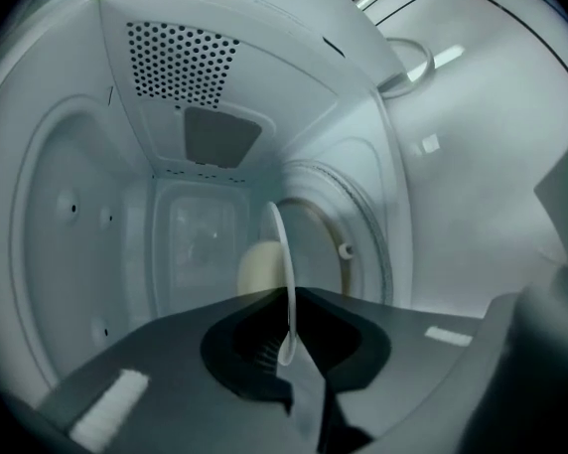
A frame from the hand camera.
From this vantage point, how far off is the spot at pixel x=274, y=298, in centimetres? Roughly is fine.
9 centimetres

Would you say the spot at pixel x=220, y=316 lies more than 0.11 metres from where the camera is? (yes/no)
no

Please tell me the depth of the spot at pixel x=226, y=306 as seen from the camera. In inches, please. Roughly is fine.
3 inches

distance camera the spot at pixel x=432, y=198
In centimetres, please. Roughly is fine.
8 centimetres

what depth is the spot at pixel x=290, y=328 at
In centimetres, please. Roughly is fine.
10 centimetres

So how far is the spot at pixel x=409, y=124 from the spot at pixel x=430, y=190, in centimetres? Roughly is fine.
6 centimetres

